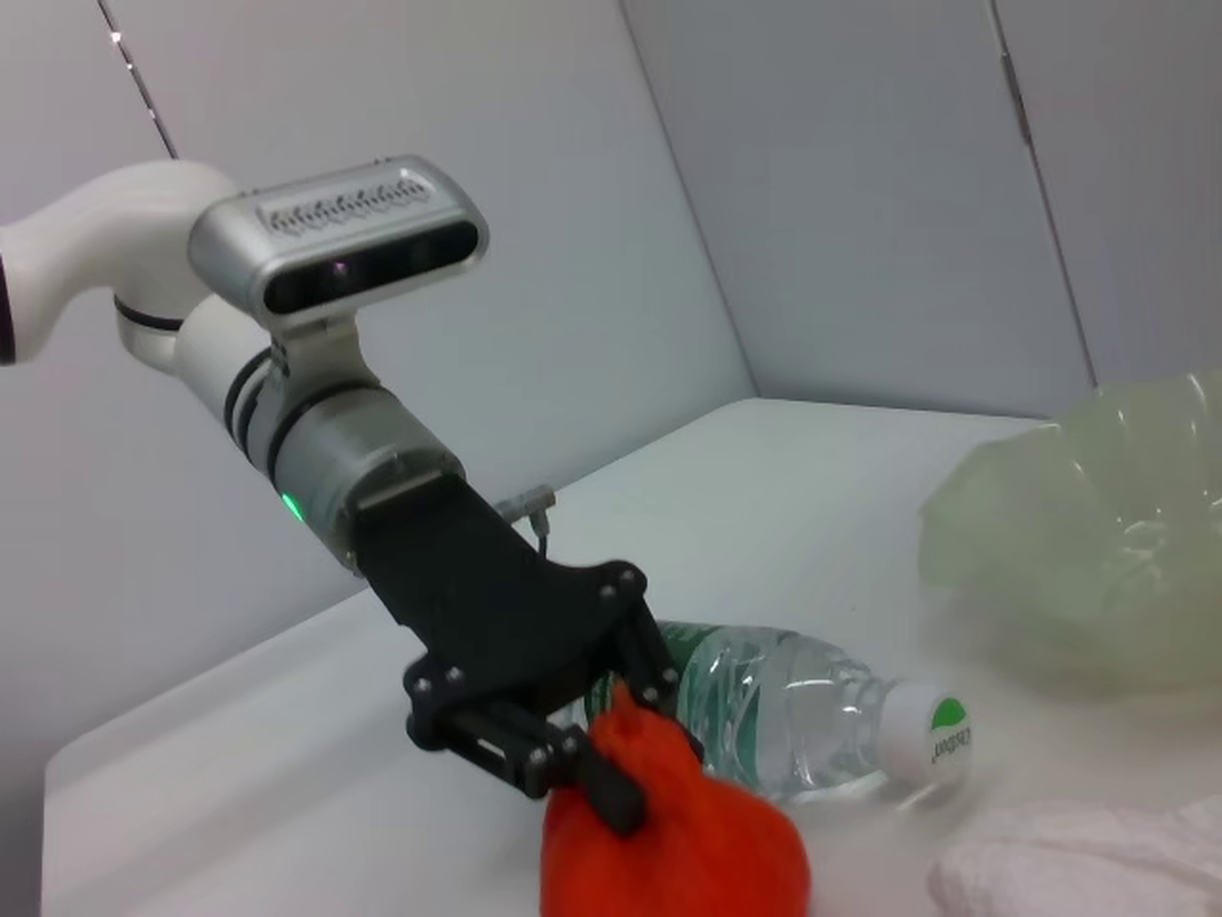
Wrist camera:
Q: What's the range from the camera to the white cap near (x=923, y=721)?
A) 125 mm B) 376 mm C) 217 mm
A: B
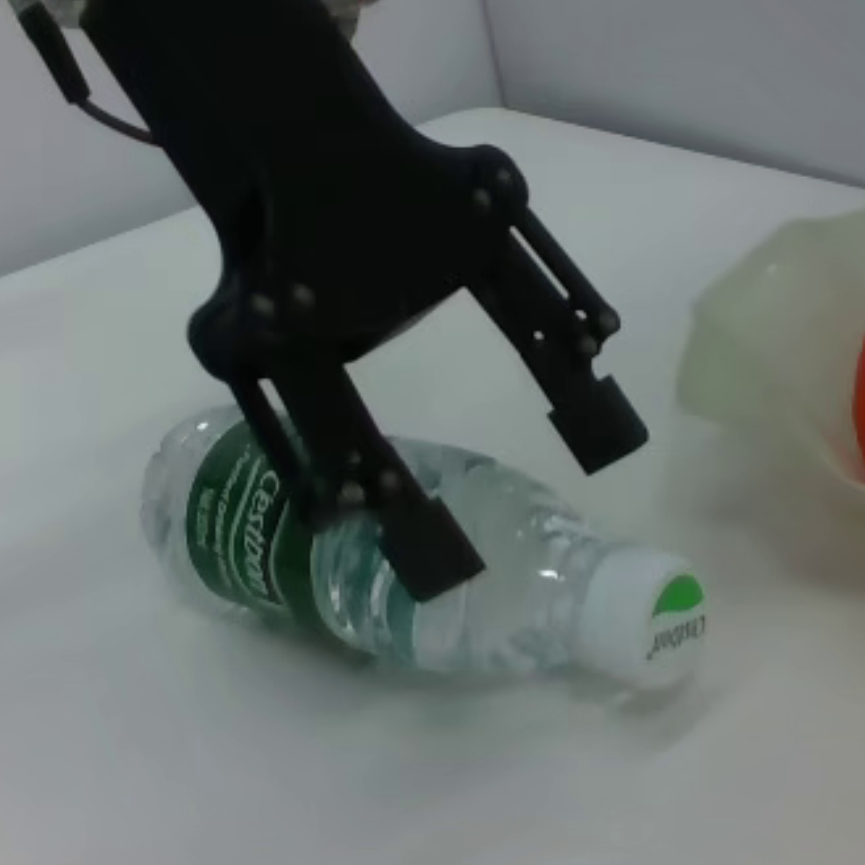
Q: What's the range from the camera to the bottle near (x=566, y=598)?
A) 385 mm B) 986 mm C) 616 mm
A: A
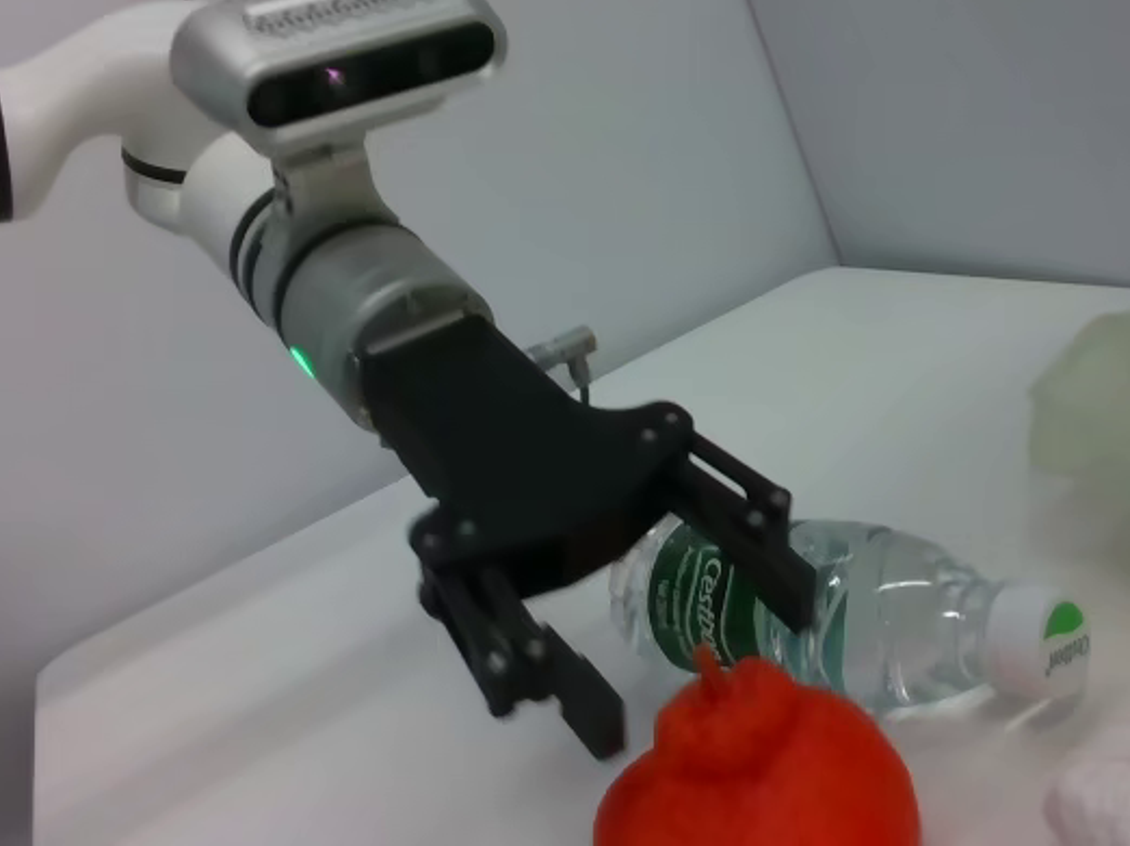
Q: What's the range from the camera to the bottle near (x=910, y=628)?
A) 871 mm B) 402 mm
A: B
